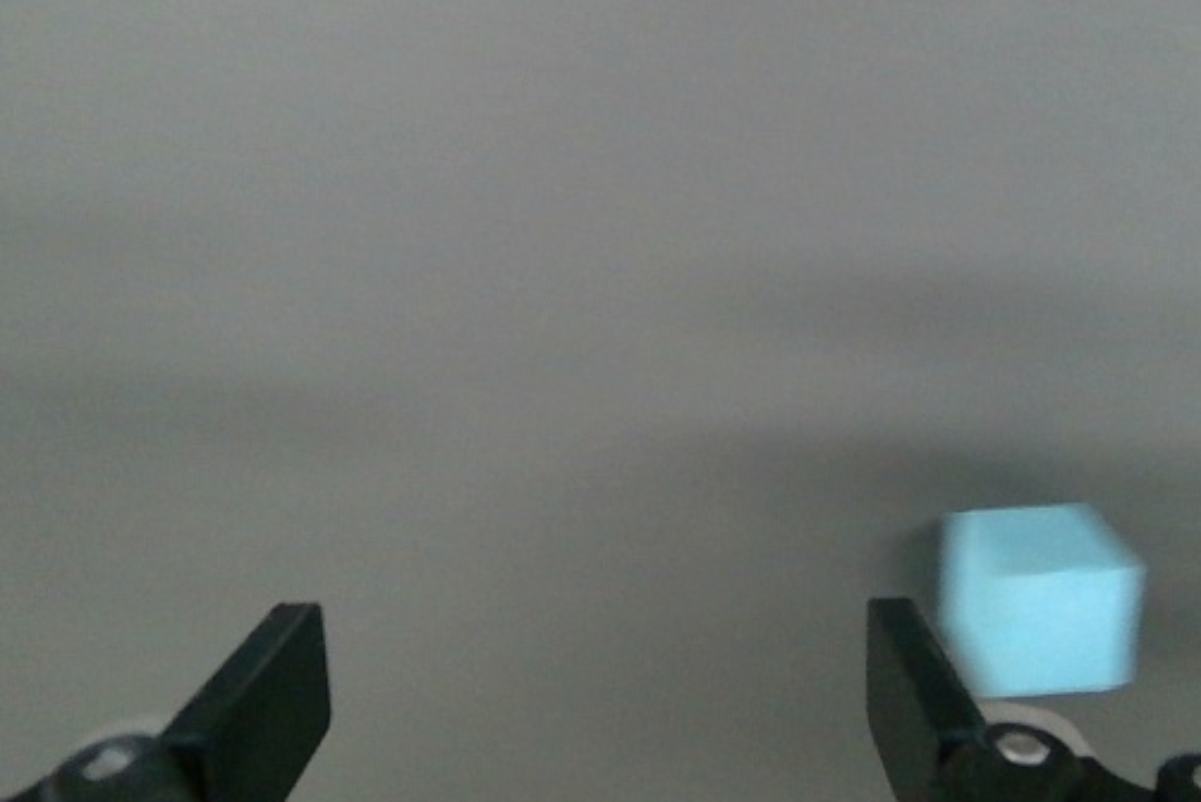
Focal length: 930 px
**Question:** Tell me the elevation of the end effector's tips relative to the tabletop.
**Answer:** I'd estimate 26.0 cm.

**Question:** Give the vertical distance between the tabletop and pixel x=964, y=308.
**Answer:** It's 0.0 cm up.

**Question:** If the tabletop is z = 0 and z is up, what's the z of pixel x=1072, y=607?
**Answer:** It's 6.6 cm up.

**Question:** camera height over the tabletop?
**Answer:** It's 40.2 cm up.

